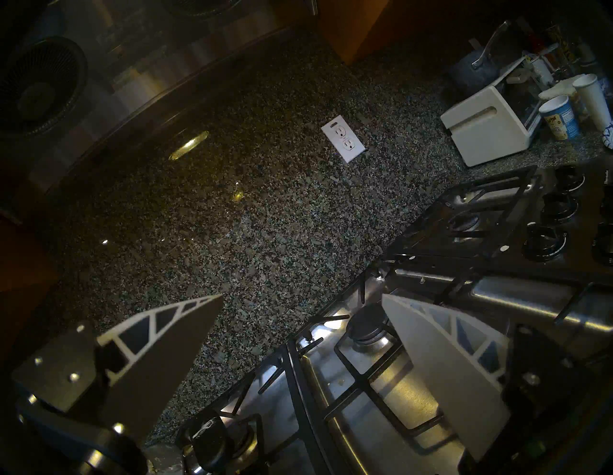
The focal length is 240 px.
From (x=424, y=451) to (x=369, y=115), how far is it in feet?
2.25

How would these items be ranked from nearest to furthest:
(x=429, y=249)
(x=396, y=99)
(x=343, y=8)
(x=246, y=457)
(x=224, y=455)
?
(x=224, y=455)
(x=246, y=457)
(x=429, y=249)
(x=343, y=8)
(x=396, y=99)

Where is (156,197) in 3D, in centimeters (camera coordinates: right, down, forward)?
(-32.5, -8.4, 49.0)

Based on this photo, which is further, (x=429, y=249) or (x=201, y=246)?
(x=201, y=246)

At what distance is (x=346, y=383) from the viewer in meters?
0.29

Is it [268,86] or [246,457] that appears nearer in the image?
[246,457]

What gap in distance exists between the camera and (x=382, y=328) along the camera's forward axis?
0.35 metres

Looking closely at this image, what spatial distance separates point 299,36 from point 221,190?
1.544 ft

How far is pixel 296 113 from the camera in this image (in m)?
0.56

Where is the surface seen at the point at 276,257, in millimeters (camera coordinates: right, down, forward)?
(-61, 51, 547)

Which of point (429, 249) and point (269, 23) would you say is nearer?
point (429, 249)

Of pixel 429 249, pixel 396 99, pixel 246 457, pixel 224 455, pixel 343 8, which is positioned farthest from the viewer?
pixel 396 99

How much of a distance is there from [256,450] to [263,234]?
15.77 inches

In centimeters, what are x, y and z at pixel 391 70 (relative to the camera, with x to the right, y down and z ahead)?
(26.3, -48.6, 62.3)

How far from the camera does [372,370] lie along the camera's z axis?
26.8 centimetres

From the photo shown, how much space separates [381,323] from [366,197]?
0.34m

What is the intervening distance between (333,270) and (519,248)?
0.38 meters

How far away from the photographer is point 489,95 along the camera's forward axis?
0.47 m

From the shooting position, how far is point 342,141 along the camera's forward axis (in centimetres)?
58.5

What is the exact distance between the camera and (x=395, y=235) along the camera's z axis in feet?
2.01

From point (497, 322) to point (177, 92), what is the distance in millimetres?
682

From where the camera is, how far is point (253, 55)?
1.700ft

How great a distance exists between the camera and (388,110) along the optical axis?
61.7 centimetres
